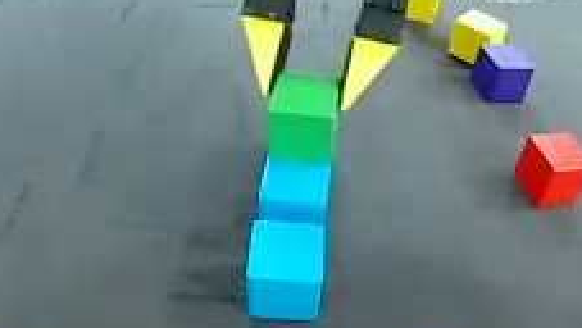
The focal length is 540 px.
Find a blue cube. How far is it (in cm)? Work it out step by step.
Location: (285, 252)
Opposite edges: (285, 224), (285, 319)
Size in the image = 319 - 224 = 95 px
Actual size ≈ 4.0 cm
Depth = focal length · actual size / size in the image = 540 · 4.0 / 95 = 22.7 cm
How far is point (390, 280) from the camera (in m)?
0.25
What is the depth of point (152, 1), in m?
0.40
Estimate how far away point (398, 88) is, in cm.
34.7
